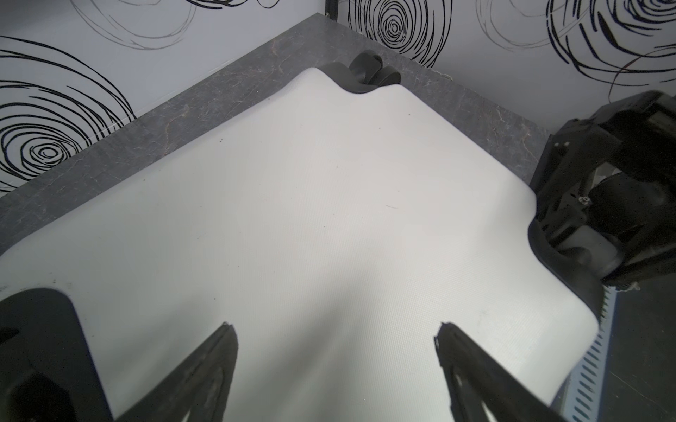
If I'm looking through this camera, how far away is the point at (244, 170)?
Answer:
19.8 centimetres
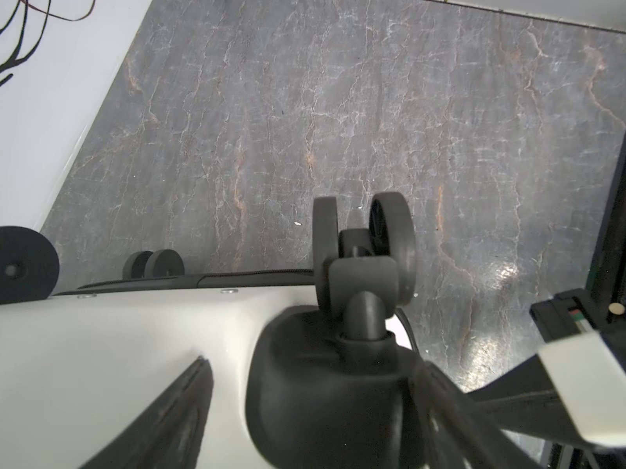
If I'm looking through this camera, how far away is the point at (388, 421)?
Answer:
8.9 centimetres
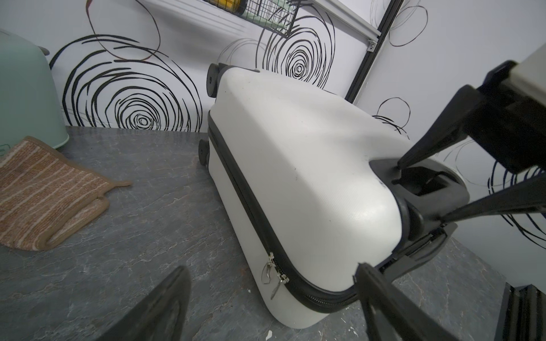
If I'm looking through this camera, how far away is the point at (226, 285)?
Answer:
25.6 centimetres
